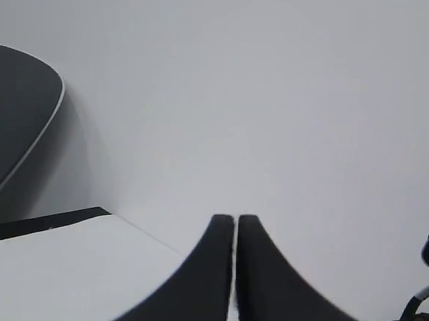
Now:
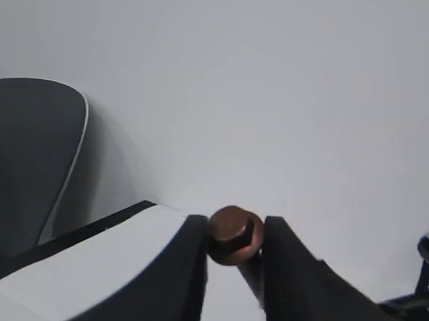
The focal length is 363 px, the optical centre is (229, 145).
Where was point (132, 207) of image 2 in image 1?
[83, 210]
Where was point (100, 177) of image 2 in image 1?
[55, 171]
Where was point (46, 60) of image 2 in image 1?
[31, 34]
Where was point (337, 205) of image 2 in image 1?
[306, 253]
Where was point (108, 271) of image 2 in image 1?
[41, 275]
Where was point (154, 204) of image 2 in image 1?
[108, 213]
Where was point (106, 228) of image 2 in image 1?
[50, 227]
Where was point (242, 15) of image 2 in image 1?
[252, 38]
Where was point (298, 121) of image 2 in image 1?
[286, 157]
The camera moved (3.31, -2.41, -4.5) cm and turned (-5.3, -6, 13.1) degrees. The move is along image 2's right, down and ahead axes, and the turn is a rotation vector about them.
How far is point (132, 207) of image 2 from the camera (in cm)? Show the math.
In image 1: (83, 210)
Lens distortion: small
With the camera's turn undone = (83, 210) rotated by (5.3, 6, -13.1) degrees = (141, 200)
Parallax in x = 141 − 132 = 9 px, too small to triangulate
Depth by eye ≈ 84.2 cm
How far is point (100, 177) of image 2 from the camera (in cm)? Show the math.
In image 1: (55, 171)
Lens distortion: small
With the camera's turn undone = (55, 171) rotated by (5.3, 6, -13.1) degrees = (106, 170)
Parallax in y = 170 − 177 = -7 px, too small to triangulate
Depth by eye ≈ 96.2 cm
